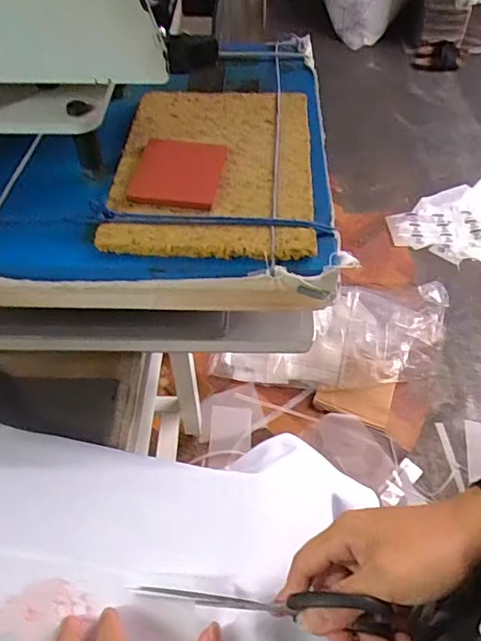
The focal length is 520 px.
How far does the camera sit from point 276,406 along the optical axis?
1.525 metres

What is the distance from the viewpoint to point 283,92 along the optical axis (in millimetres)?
586

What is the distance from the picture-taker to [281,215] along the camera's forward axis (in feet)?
1.488

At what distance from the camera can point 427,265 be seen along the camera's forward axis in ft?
6.369

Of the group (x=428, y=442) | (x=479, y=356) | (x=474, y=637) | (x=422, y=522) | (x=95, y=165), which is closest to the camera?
(x=474, y=637)

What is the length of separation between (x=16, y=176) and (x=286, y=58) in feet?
1.223

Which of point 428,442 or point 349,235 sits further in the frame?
point 349,235

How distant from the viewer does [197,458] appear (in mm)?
1395

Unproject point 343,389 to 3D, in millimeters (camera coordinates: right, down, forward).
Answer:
(303, 204, 1528)

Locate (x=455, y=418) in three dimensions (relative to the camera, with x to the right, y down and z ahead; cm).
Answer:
(63.6, 28.9, 153.6)

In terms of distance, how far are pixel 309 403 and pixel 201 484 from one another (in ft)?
3.637

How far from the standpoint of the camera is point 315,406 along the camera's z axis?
4.957ft

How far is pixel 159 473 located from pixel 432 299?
4.710 ft

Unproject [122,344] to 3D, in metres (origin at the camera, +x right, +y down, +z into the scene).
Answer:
(-0.128, 0.026, 0.564)

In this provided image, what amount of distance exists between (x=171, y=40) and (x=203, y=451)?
1154 mm

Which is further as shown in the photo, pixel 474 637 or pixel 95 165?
pixel 95 165

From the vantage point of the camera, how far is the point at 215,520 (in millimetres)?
414

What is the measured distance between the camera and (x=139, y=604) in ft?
1.241

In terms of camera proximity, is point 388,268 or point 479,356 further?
point 388,268

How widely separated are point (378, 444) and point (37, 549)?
1.170 metres

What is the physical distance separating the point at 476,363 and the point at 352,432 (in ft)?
1.670

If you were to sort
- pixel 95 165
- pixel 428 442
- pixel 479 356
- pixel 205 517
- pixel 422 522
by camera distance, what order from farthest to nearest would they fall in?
pixel 479 356, pixel 428 442, pixel 95 165, pixel 205 517, pixel 422 522

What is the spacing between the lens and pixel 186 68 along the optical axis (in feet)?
1.419
